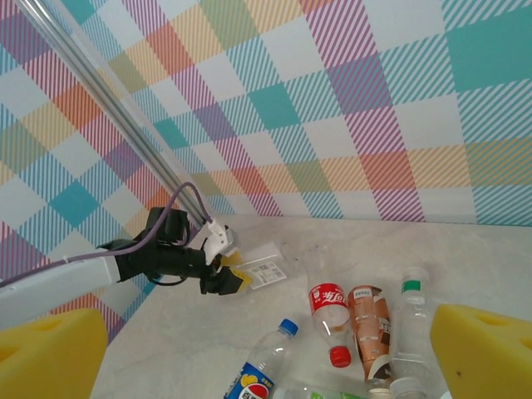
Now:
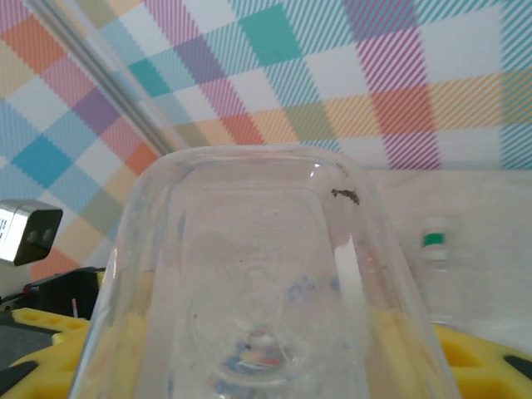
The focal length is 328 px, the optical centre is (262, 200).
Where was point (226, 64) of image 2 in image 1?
[237, 126]
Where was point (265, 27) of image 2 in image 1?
[269, 100]
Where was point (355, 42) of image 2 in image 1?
[343, 115]
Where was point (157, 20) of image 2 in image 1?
[181, 89]
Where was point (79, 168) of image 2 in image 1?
[104, 209]
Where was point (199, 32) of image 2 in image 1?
[215, 101]
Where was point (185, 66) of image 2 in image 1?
[202, 126]
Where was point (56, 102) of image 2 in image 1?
[90, 153]
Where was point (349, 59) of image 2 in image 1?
[339, 127]
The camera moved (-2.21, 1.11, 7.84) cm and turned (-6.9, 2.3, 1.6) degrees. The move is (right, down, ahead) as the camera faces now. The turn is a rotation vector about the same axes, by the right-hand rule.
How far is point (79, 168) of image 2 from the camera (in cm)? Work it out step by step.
Same point in image 1: (104, 209)
Lens distortion: small
Corrected for the turn = (104, 209) rotated by (6.9, -2.3, -1.6) degrees = (87, 174)
Disparity in x = 87 - 79 = 8 px, too small to triangulate
Depth: about 76.3 cm
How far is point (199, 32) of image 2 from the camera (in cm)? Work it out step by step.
Same point in image 1: (215, 101)
Lens distortion: small
Corrected for the turn = (215, 101) rotated by (6.9, -2.3, -1.6) degrees = (196, 57)
Disparity in y = 57 - 32 = 25 px
Pixels from centre = 57 - 200 = -143 px
Depth = (focal length * move down - pixels from centre * move ahead) / disparity = (328 * 1.11 - (-143) * 7.84) / 25 = (364.08 - (-1121.12)) / 25 = 1485.2 / 25 = 59.4 cm
